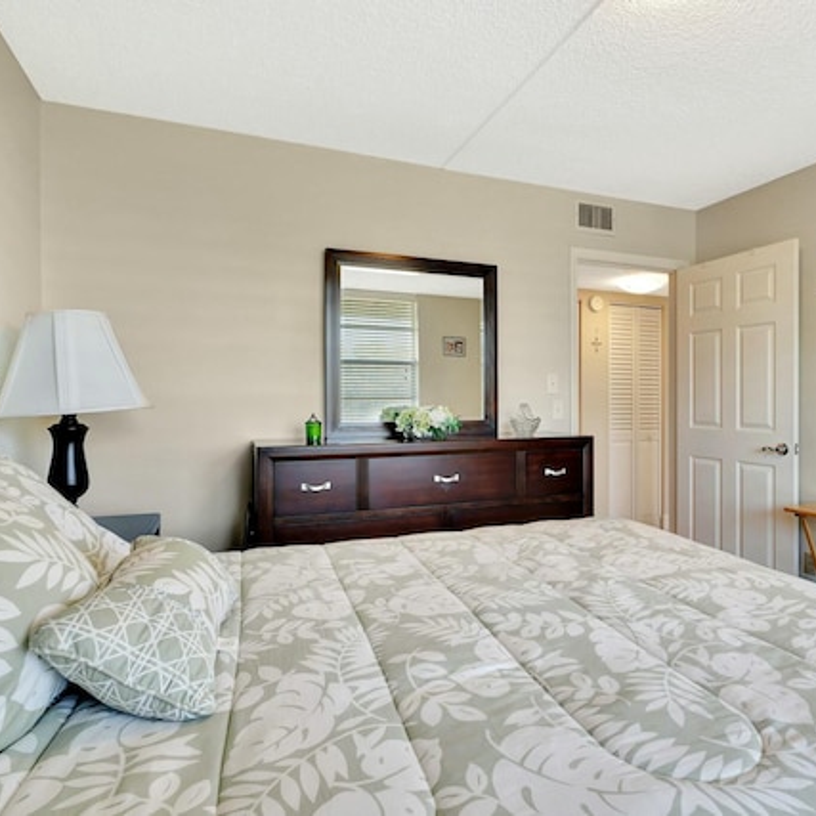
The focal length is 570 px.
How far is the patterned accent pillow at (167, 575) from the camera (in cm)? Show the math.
Edge pixels: (120, 563), (232, 605)
Physical size ≈ 23.4 cm
Size in pixels = √((232 − 120)² + (605 − 563)²) = 120 px
Depth = focal length × physical size / size in pixels = 570 × 23.4 / 120 = 111.2 cm
